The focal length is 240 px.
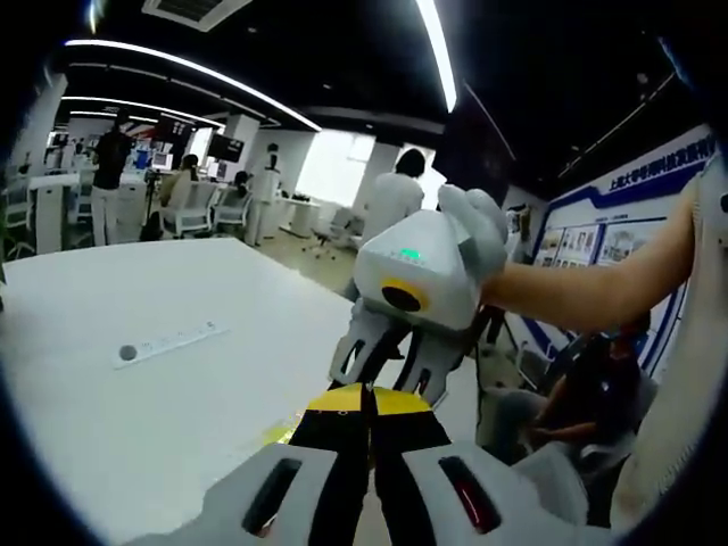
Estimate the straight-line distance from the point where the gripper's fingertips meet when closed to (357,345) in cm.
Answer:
3.9

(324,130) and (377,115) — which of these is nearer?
(377,115)

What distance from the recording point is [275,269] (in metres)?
0.89

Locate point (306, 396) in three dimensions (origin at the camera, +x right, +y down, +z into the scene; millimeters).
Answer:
(-111, 219, 381)

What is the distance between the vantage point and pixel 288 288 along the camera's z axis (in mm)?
772

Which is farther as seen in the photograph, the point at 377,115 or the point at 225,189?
the point at 377,115

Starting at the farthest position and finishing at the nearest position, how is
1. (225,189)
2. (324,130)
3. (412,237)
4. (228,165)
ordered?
1. (324,130)
2. (228,165)
3. (225,189)
4. (412,237)

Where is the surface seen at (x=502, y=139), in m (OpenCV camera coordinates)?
(0.577, -0.581, 0.807)

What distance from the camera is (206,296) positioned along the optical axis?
1.752ft

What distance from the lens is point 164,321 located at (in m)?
0.37

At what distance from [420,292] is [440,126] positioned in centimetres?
434.7

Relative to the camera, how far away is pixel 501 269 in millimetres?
118

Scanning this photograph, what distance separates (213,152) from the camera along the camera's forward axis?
2.58 metres

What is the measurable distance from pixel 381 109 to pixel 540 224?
11.951ft

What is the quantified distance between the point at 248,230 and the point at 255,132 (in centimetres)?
391.4

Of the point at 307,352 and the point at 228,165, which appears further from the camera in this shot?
the point at 228,165

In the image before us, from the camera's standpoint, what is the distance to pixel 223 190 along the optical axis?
2.45 m

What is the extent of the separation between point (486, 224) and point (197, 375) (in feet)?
1.48

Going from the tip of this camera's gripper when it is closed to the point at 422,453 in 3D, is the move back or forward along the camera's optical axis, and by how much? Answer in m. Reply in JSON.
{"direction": "back", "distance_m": 0.075}

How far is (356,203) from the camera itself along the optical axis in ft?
16.39

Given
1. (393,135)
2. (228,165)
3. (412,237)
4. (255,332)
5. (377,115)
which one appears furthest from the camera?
(393,135)

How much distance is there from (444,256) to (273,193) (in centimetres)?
359.1

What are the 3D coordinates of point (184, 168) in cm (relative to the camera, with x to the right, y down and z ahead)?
(-192.8, -109.5, 179.3)

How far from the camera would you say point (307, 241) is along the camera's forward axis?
4686 mm

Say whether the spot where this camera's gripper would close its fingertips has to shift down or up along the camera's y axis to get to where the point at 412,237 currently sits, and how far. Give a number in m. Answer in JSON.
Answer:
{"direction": "up", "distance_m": 0.068}

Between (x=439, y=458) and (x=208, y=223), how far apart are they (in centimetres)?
292.0

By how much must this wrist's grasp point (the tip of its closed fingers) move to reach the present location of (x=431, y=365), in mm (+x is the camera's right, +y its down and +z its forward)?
(43, 9, 19)
